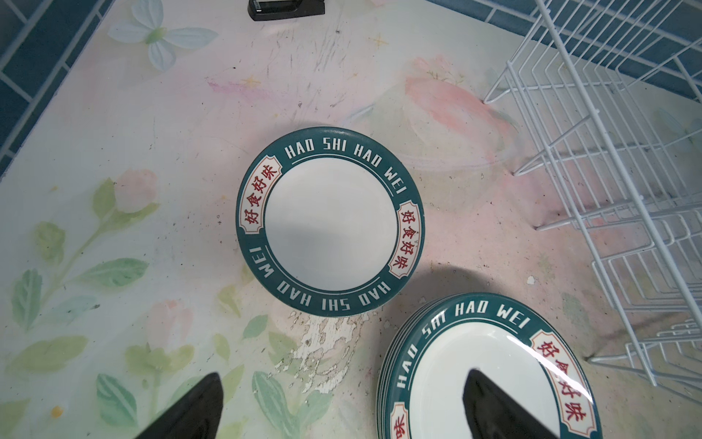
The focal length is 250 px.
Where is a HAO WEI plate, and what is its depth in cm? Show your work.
Pixel: (330, 212)
Endpoints: (329, 316), (332, 127)
Size in pixels = sqrt((332 - 329)^2 + (316 - 127)^2) = 189 px
True size: about 17.7 cm
Distance from the camera = focal length * true size / size in pixels = 250 * 17.7 / 189 = 23.4 cm
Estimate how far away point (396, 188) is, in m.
0.261
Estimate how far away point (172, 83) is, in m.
0.288
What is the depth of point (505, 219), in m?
0.317
